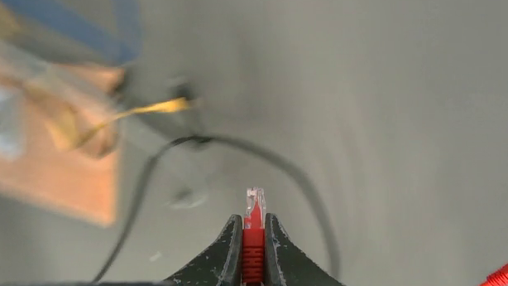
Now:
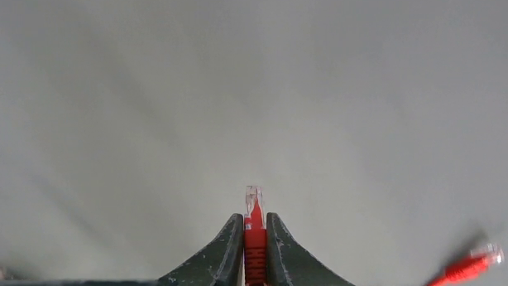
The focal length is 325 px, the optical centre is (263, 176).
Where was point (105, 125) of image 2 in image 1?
out of view
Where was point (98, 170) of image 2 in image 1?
[268, 15]
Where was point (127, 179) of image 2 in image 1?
[283, 25]
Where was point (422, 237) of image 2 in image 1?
[466, 119]
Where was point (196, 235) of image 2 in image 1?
[309, 77]
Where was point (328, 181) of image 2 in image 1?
[408, 54]
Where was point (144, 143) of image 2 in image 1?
[303, 2]
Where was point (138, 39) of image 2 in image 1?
out of view
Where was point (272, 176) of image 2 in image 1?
[373, 42]
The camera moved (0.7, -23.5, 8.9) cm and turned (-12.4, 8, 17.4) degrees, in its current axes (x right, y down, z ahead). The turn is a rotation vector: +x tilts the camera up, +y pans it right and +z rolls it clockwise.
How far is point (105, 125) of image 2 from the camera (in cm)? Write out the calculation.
Match in image 1: out of view, so can't triangulate
Estimated depth ≈ 20.6 cm
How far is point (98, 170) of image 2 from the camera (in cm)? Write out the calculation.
Match in image 1: (268, 15)
Lens distortion: small
With the camera's turn undone = (268, 15) rotated by (12.4, -8, -17.4) degrees = (152, -74)
Parallax in y = -74 − 170 = -244 px
Pixels from centre = -74 − 176 = -250 px
Depth = (focal length × move down − pixels from centre × move ahead) / parallax = (325 × (-23.5) − (-250) × 8.9) / (-244) = (-7637.5 − (-2225)) / (-244) = -5412.5 / (-244) = 22.2 cm
